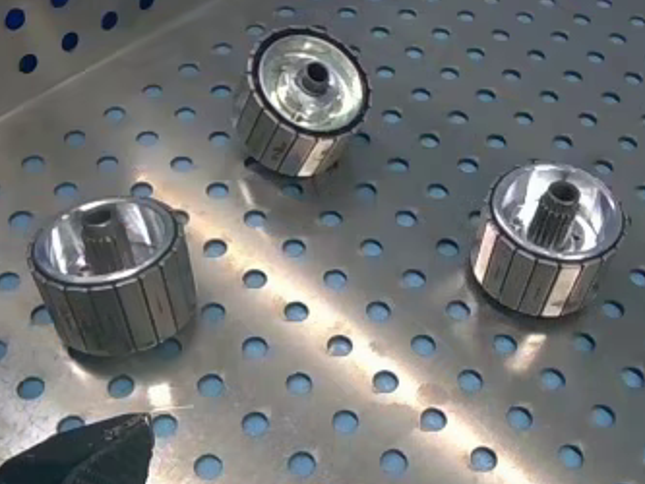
**If the fingers spread to 2.4 cm, is the metal roller narrow enough for them?
[A] Yes
[B] No**
B

**With the wrist camera held in place, toward which side should the metal roller be moved to centre it horizontally in the image?
[A] left
[B] right**
B

